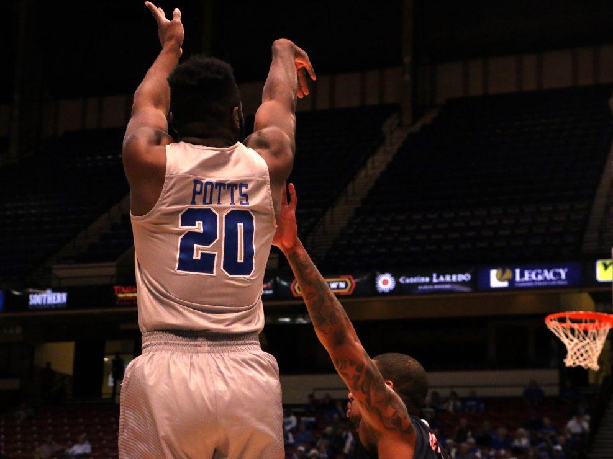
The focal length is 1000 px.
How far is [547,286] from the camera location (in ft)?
57.9

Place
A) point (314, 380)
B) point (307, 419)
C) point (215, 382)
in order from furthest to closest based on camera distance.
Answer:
point (314, 380), point (307, 419), point (215, 382)

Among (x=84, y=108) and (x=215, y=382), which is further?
(x=84, y=108)

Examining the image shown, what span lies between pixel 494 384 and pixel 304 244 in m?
4.94

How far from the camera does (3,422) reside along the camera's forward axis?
2159 centimetres

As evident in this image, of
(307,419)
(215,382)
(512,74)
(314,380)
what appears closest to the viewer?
(215,382)

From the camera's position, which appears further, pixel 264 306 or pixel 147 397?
pixel 264 306

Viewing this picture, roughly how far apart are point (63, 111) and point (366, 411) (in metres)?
27.5

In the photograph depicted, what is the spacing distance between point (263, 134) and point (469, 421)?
16037mm

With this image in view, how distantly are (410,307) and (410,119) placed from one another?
6087 mm

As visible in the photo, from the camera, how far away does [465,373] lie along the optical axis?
20948 millimetres

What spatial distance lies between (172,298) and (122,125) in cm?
2717

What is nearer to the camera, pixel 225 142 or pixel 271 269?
pixel 225 142

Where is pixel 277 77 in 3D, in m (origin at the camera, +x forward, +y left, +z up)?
(2.87, 0.08, 0.43)

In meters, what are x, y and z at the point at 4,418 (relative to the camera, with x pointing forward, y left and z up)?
(22.04, 6.62, -4.15)

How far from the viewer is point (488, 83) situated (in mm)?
25923

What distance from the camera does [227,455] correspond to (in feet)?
7.73

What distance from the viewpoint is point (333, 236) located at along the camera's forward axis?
2137 cm

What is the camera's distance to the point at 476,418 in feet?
59.5

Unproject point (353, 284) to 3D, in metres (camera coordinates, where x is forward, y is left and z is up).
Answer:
(18.79, -0.87, -1.03)

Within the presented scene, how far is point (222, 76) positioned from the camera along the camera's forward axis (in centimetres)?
251

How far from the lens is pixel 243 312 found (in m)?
2.44

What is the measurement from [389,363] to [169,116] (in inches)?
43.5
